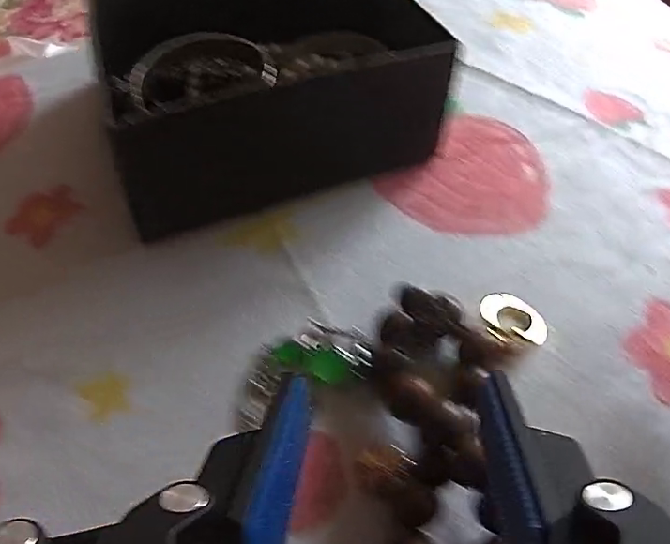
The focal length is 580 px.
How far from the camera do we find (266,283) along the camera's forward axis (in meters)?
0.20

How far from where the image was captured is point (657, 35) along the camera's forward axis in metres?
0.33

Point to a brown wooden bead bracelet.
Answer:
(440, 450)

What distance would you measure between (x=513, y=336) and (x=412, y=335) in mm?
37

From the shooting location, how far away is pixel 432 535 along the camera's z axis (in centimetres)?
14.7

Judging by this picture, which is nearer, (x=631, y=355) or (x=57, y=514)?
(x=57, y=514)

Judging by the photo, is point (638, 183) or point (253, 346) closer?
point (253, 346)

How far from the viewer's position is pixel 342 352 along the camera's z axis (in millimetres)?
178

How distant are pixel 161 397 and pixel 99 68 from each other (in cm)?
11.5

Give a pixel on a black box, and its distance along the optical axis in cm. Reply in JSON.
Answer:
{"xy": [265, 130], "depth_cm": 18.7}

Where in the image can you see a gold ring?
(513,315)

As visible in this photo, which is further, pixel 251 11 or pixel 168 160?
pixel 251 11

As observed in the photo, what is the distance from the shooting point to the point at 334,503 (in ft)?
0.50

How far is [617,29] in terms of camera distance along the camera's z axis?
33.1 cm

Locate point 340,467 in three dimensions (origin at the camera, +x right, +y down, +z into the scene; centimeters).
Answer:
(0.1, 5.6, 15.9)

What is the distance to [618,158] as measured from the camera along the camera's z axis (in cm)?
24.5

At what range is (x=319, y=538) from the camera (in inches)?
5.76

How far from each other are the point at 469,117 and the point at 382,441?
0.529 ft

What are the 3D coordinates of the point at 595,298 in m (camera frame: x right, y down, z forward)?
(0.095, 0.011, 0.196)

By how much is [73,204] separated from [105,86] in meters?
0.06
